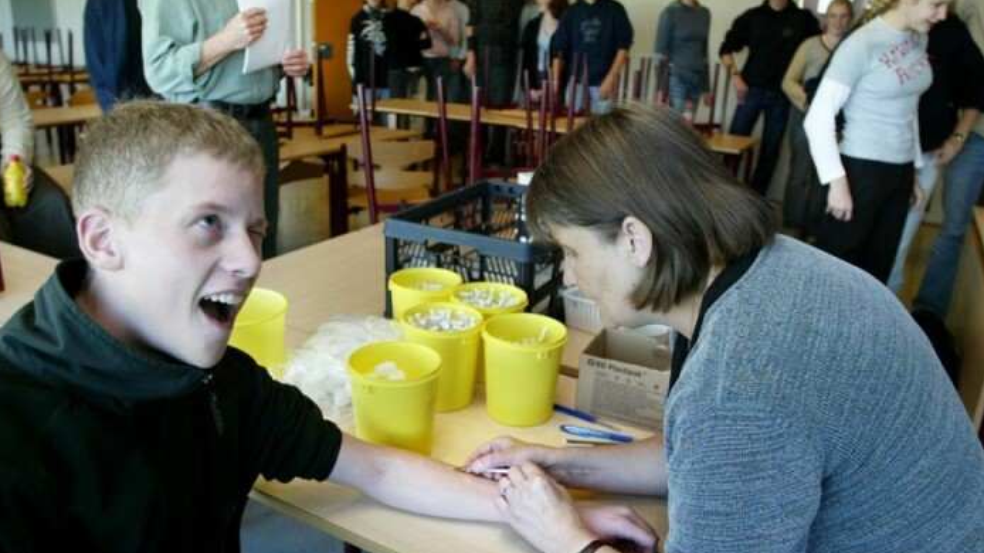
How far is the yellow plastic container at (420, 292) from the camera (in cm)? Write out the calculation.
Opposite edges: (389, 309), (462, 279)
Actual size ≈ 14.4 cm
Size in the image = √((462 - 389)² + (309 - 279)²) = 79 px
Focal length ≈ 830 px
Depth = focal length × actual size / size in the image = 830 × 14.4 / 79 = 151.3 cm
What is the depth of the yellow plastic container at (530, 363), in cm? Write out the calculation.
Opposite edges: (524, 313), (524, 428)
Actual size ≈ 17.8 cm
Size in the image = 428 - 313 = 115 px
Depth = focal length × actual size / size in the image = 830 × 17.8 / 115 = 128.5 cm
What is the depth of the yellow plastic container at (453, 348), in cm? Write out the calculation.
Opposite edges: (441, 301), (441, 412)
Actual size ≈ 17.8 cm
Size in the image = 412 - 301 = 111 px
Depth = focal length × actual size / size in the image = 830 × 17.8 / 111 = 133.1 cm
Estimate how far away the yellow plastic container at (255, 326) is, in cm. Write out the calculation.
Opposite edges: (272, 289), (272, 374)
Actual size ≈ 14.4 cm
Size in the image = 374 - 289 = 85 px
Depth = focal length × actual size / size in the image = 830 × 14.4 / 85 = 140.6 cm
